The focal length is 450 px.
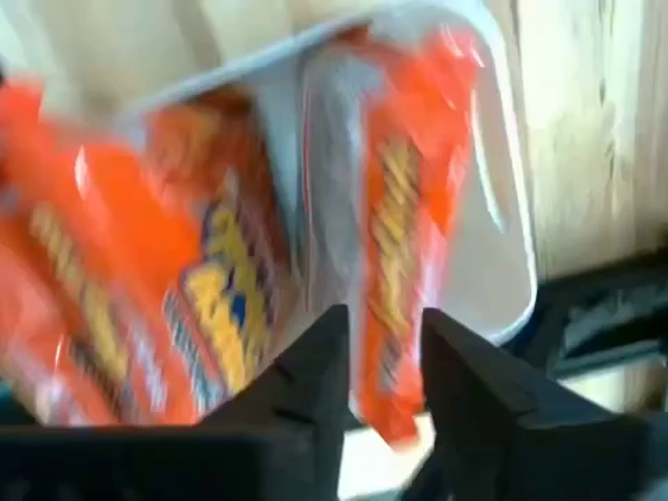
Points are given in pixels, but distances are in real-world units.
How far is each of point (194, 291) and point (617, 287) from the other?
0.777 ft

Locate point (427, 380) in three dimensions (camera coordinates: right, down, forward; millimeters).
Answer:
(20, 27, 95)

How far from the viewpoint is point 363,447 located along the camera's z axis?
35.8 centimetres

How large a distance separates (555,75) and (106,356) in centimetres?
22.5

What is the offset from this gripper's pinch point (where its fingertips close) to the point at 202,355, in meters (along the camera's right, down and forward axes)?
(-0.058, 0.018, 0.049)

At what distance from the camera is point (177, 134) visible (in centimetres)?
15.4

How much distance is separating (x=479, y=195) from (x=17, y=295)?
0.206 meters

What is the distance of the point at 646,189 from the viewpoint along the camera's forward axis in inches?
9.73

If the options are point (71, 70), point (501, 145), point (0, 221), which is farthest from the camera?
point (501, 145)

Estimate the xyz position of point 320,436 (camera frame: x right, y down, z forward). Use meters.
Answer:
(-0.002, 0.027, 0.065)

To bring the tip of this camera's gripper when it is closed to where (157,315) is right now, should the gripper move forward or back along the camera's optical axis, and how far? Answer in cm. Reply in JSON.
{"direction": "forward", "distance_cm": 3.3}

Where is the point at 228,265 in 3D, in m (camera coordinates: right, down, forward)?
(-0.040, 0.006, 0.173)

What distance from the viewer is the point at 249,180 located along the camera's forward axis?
0.196 meters

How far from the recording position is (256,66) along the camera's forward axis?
204mm

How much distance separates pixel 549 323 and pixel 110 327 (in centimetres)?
22.3

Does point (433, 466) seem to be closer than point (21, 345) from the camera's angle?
No

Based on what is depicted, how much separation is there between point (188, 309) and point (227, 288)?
0.074ft

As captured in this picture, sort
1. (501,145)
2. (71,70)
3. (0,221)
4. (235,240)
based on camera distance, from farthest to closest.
(501,145)
(71,70)
(235,240)
(0,221)

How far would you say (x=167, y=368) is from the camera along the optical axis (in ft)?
0.488

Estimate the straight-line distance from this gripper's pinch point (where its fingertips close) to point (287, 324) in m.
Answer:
0.114

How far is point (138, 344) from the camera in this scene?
0.471ft

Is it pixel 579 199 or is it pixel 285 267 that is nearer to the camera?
pixel 285 267

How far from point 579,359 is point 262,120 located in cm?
24.1

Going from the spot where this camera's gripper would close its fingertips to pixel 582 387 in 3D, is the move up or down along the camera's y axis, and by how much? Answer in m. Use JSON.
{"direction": "down", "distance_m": 0.075}

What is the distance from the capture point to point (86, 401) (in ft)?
0.507

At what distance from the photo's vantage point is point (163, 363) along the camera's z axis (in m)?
0.148

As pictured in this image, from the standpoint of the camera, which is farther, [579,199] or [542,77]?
[579,199]
